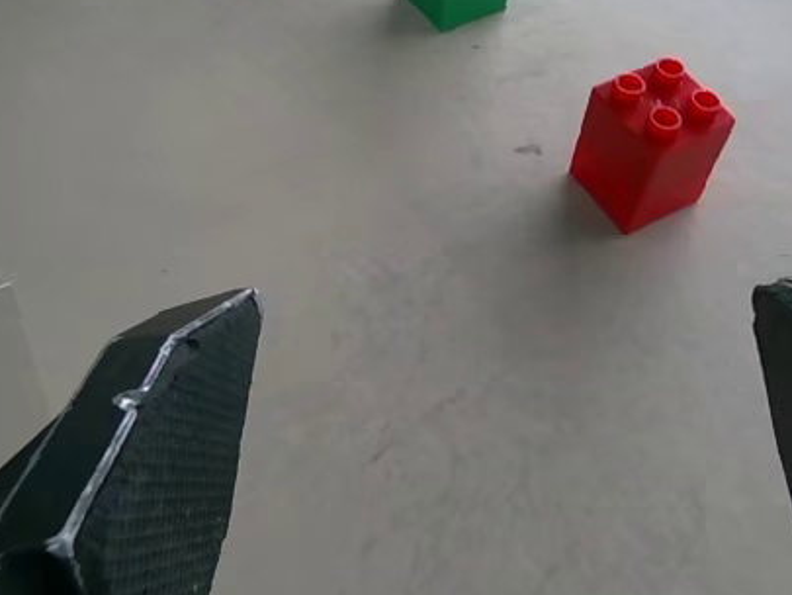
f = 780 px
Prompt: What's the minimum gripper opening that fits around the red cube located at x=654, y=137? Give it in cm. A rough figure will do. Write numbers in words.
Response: Four centimetres

